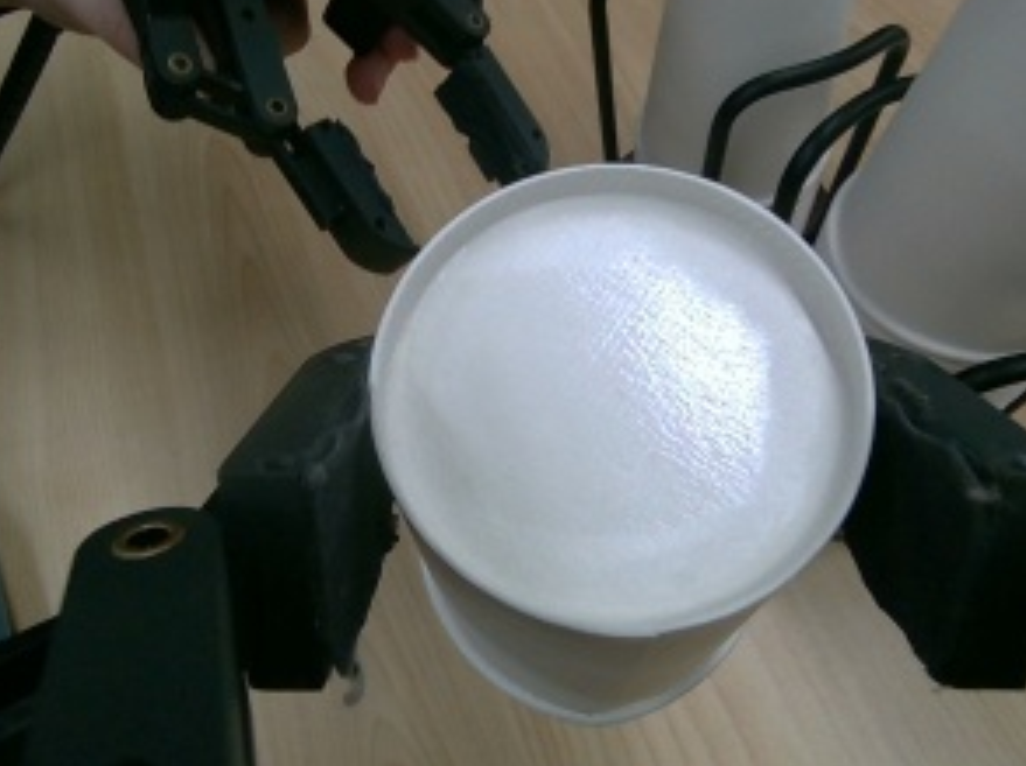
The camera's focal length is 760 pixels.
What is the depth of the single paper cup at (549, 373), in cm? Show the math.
Physical size ≈ 5.3 cm
Opposite edges: (420, 257), (783, 585)
Size in the image = √((783 − 420)² + (585 − 257)²) = 489 px
Distance from the camera = focal length × physical size ÷ size in the image = 760 × 5.3 ÷ 489 = 8.2 cm
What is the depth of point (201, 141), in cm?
40.8
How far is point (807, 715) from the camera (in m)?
0.253
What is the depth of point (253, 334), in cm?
34.5
